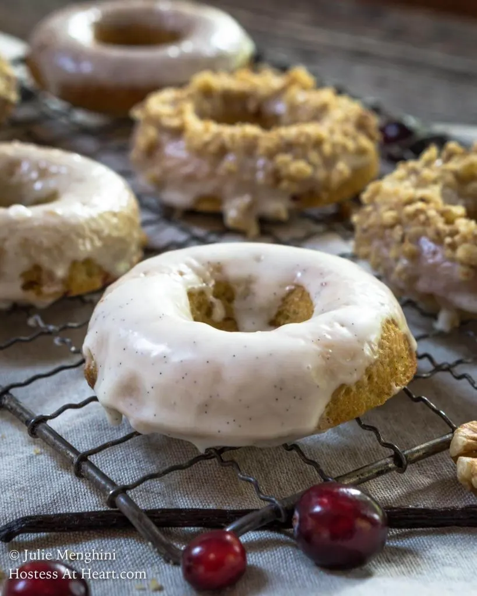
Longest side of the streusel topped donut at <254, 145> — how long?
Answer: ~80 millimetres
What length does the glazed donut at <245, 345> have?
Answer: ~76 millimetres
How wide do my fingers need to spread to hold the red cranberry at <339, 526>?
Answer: ~18 millimetres
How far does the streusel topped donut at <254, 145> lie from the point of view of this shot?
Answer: ~383 millimetres
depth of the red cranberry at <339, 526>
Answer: ~244 millimetres
